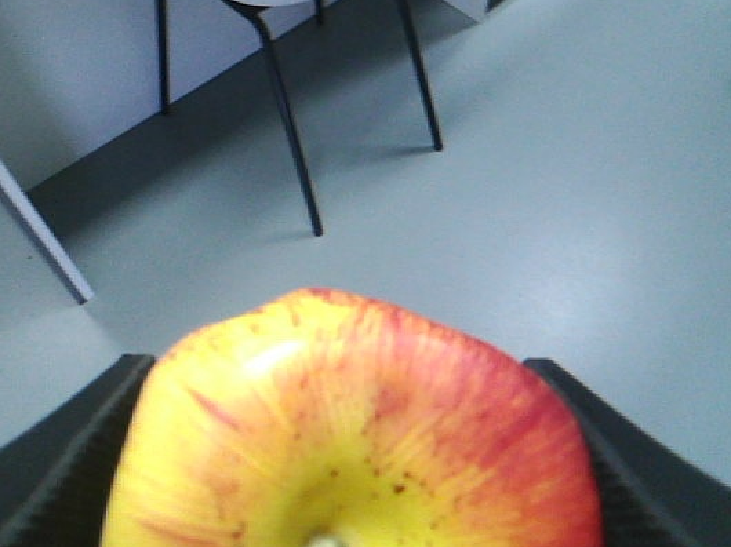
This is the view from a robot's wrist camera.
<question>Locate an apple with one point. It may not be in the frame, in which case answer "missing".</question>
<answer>356,437</answer>
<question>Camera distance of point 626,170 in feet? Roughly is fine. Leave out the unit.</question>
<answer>5</answer>
